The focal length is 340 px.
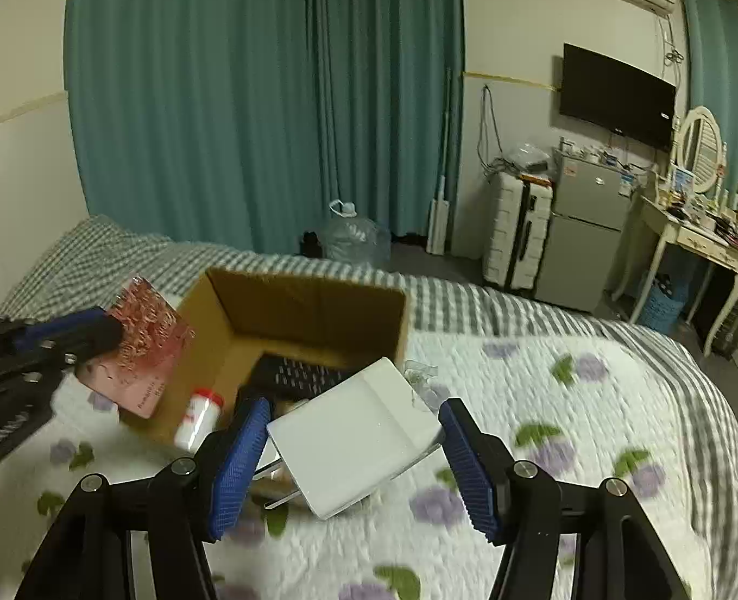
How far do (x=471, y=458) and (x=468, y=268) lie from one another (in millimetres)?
2025

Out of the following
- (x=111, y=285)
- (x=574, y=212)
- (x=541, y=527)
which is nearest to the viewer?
(x=541, y=527)

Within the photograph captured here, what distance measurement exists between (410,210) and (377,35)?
1.181 metres

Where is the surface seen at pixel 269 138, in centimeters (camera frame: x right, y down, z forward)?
(-51.0, -85.0, 156.2)

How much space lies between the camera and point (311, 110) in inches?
73.59

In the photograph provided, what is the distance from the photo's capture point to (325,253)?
5.411ft

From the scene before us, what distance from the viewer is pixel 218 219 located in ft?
4.506

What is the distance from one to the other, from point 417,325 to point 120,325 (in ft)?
1.093

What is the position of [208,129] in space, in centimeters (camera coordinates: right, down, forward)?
(-66.6, -73.2, 117.0)

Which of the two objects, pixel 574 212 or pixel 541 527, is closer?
pixel 541 527

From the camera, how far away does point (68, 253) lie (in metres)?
0.614

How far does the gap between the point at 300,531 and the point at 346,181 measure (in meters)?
2.180

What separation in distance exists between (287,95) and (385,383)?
76.65 inches

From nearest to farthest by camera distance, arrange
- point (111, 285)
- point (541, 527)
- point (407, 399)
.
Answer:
point (541, 527) < point (407, 399) < point (111, 285)

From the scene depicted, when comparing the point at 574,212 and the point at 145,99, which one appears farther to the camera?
the point at 574,212

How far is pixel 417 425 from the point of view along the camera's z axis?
4.19 inches

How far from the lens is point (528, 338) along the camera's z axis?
37.9 cm

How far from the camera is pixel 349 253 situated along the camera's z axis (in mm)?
1608

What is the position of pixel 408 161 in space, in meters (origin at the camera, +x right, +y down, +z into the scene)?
(0.249, -0.866, 1.962)

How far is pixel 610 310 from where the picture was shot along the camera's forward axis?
160.5 centimetres

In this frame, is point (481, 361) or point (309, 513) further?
point (481, 361)

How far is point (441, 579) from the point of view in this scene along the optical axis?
0.196m

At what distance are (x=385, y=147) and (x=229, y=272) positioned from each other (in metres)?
1.905
